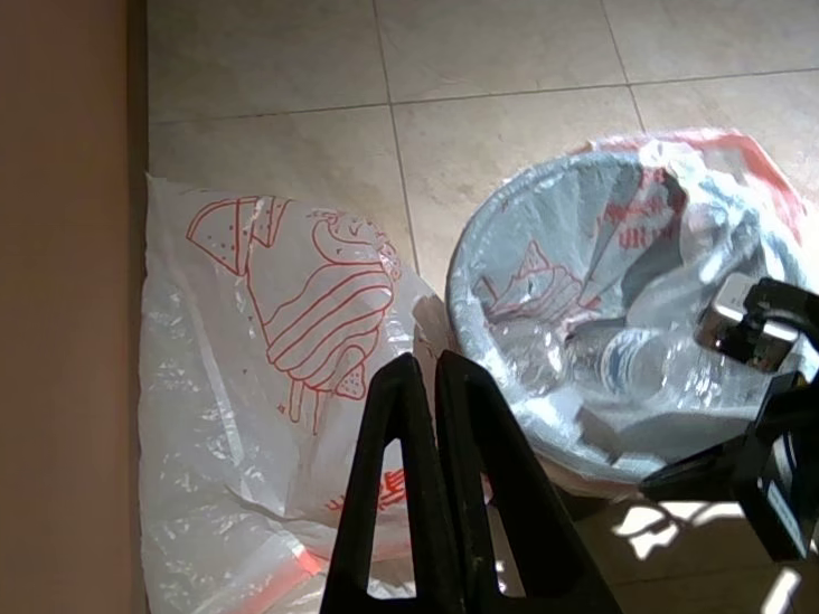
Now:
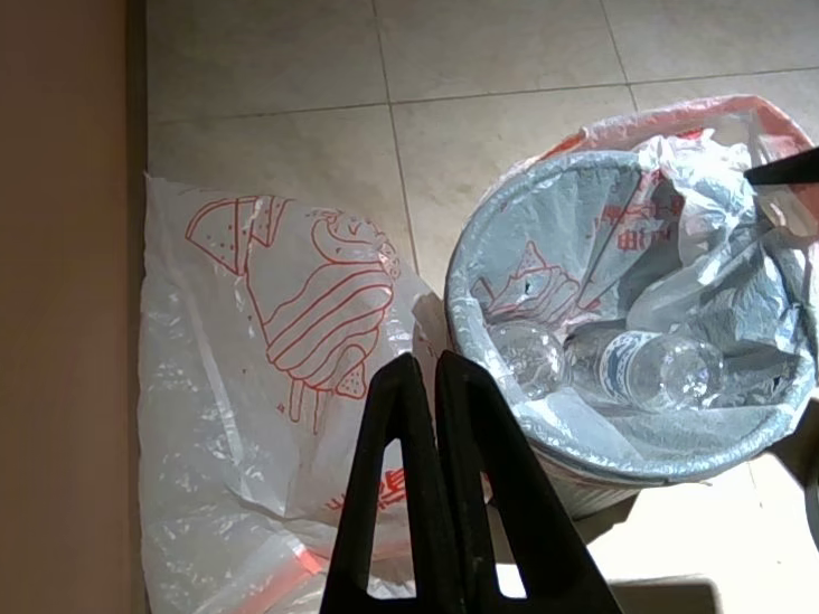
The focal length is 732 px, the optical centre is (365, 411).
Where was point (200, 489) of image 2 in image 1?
[200, 489]
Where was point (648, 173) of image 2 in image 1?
[650, 172]
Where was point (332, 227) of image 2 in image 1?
[333, 228]
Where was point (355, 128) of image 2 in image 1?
[355, 128]
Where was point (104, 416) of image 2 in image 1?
[104, 416]
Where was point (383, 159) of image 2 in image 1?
[383, 159]
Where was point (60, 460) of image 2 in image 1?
[61, 460]
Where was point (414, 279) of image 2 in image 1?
[415, 279]
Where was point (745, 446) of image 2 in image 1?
moved
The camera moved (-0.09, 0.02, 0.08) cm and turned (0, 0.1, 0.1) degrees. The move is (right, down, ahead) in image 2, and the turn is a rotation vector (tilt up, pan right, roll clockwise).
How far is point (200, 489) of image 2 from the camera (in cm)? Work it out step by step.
Match in image 1: (200, 489)
Lens distortion: small
Without the rotation = (200, 489) rotated by (0, -0.1, -0.1) degrees = (199, 489)
Shift in x = 199 - 200 = -1 px, too small to triangulate
Estimated depth ~ 61.7 cm
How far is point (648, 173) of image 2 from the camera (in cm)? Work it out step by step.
Match in image 1: (650, 172)
Lens distortion: small
Without the rotation = (650, 172) rotated by (0, -0.1, -0.1) degrees = (648, 172)
Shift in y = 172 - 173 = -1 px, too small to triangulate
Estimated depth ~ 51.9 cm
